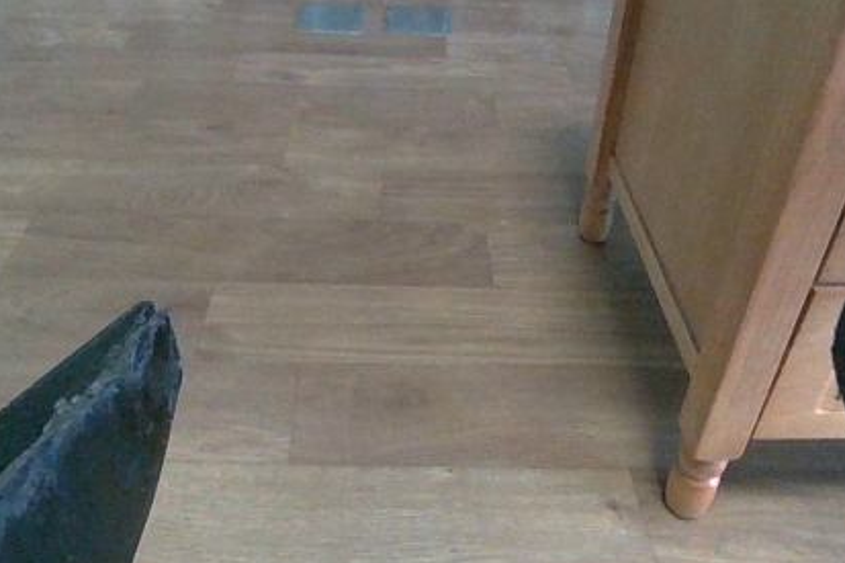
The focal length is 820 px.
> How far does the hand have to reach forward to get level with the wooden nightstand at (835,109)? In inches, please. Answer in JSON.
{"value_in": 12.7}
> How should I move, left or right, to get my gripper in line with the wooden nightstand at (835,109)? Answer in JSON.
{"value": "right"}
